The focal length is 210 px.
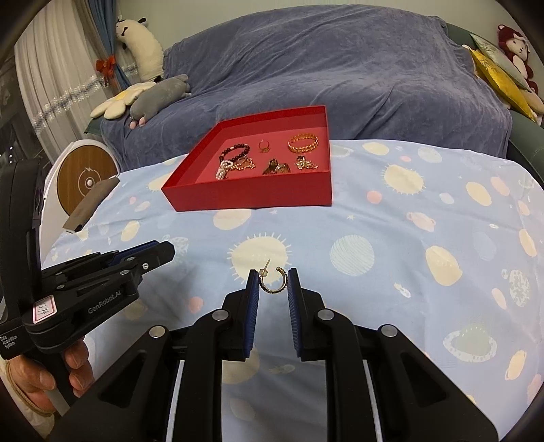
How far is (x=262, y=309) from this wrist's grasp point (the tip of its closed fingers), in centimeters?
6.8

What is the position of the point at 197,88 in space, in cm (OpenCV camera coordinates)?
(-49.0, -87.3, 111.6)

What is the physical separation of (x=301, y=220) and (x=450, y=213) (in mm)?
197

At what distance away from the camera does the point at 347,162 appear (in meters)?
0.298

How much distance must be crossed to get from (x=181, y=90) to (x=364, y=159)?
50.37 inches

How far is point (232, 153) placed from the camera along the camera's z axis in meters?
0.399

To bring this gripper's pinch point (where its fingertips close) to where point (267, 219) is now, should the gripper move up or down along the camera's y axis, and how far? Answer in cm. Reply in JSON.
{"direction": "up", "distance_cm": 3.8}

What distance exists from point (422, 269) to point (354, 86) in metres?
0.731

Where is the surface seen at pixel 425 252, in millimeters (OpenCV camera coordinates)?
(157, 33, 171)

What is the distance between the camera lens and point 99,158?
88.0 cm

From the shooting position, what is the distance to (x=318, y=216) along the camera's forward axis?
23.9cm

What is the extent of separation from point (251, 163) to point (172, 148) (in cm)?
76.8

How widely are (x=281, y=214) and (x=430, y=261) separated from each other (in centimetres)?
18.0

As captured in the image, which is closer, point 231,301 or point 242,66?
point 231,301

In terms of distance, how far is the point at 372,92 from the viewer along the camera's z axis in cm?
59.5

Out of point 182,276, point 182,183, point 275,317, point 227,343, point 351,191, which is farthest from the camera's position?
point 182,183

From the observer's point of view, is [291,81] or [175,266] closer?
[175,266]

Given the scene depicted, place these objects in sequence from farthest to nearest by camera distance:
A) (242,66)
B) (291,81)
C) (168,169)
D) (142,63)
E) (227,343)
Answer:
(142,63) > (242,66) > (291,81) > (168,169) > (227,343)

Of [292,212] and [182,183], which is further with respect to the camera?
[182,183]

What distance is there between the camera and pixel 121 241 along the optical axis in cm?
29.3

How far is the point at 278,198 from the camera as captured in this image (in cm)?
25.1

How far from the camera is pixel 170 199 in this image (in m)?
0.290

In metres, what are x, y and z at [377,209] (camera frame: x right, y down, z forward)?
(0.124, -0.013, 0.225)

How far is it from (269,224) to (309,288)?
0.310 feet

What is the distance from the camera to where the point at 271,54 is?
2.842 ft

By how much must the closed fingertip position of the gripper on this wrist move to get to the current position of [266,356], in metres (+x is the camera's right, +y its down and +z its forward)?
(-0.006, 0.077, 0.019)

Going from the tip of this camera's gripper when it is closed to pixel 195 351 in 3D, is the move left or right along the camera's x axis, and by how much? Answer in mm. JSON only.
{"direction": "left", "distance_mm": 26}
